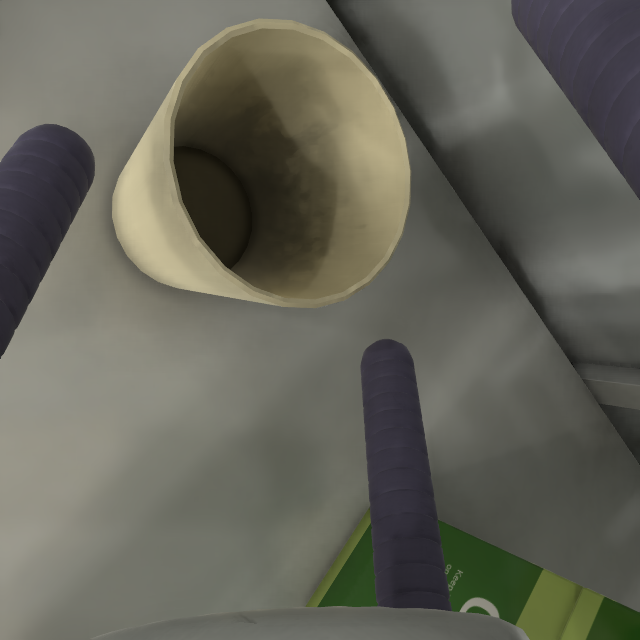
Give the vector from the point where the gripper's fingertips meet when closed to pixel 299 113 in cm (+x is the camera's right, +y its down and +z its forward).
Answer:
(-0.9, -4.0, 5.6)

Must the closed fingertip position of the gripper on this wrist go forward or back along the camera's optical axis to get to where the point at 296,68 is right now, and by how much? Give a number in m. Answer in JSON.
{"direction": "forward", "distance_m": 0.034}

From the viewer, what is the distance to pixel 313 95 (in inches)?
7.17

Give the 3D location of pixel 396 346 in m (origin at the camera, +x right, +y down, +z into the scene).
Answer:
(0.024, 0.008, 0.169)

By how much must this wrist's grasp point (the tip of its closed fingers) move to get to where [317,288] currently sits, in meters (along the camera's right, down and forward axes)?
(-0.002, 0.022, 0.037)

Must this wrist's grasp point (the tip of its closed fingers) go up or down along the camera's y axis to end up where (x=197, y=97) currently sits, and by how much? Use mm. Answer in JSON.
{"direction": "up", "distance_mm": 41}

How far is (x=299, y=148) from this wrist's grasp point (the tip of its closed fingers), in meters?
0.079

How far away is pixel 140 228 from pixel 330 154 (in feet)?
0.237

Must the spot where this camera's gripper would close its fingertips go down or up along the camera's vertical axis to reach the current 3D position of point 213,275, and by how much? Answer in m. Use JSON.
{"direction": "down", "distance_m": 0.020}

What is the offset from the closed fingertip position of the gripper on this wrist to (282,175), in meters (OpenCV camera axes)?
(-0.017, -0.027, 0.088)

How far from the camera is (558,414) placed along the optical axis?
383 millimetres

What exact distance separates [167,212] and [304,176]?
0.085m

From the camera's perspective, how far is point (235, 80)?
0.177 m

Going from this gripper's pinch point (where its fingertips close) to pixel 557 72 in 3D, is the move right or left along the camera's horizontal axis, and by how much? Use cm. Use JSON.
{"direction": "right", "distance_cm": 3.4}

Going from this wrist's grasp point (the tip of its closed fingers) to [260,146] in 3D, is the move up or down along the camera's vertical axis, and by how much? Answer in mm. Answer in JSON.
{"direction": "up", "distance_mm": 38}

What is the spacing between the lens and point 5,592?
20.5 cm

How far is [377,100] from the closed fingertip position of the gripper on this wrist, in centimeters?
5.1

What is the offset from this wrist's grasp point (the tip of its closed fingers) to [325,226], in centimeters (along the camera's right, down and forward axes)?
(0.0, -0.3, 6.8)

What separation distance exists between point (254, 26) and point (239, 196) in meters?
0.108

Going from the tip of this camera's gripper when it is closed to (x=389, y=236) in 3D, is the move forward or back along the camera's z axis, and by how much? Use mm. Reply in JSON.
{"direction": "forward", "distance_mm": 37}
